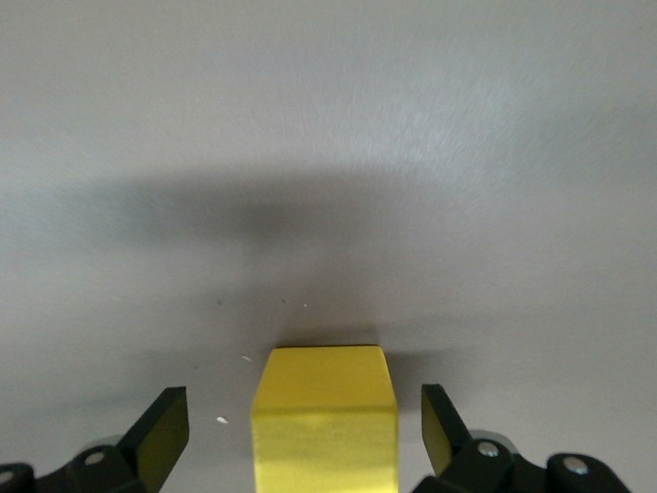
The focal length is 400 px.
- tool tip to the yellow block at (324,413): 3.1 cm.
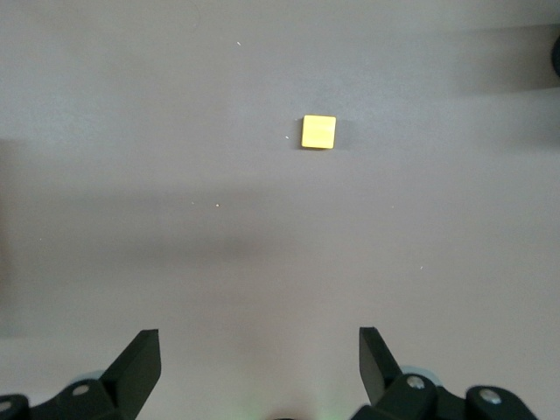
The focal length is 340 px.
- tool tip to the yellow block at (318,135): 42.2 cm.
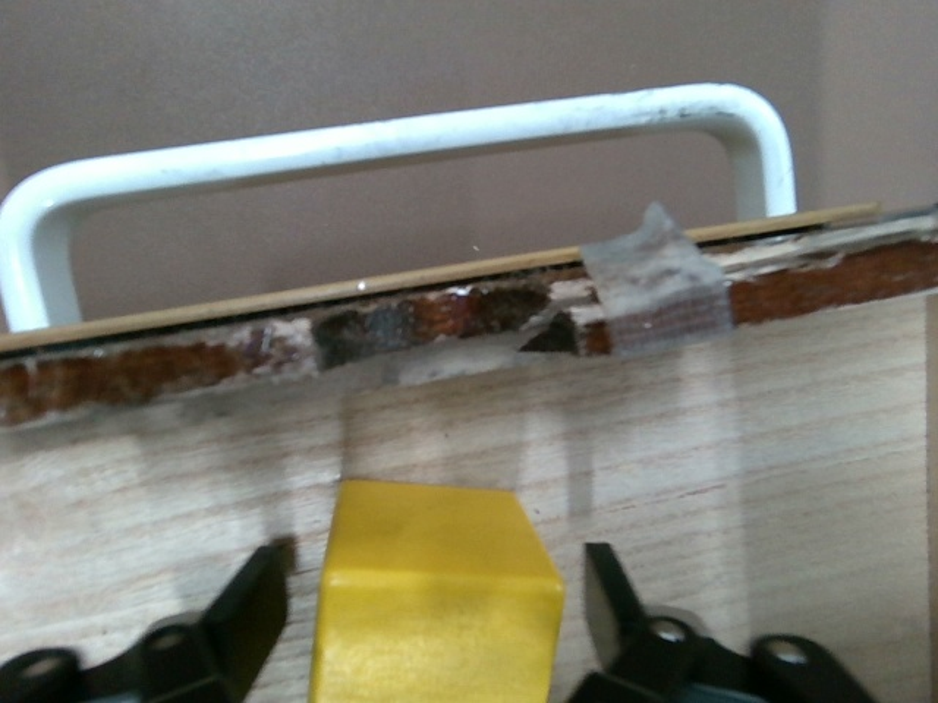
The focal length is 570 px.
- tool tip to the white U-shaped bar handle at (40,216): 12.5 cm.
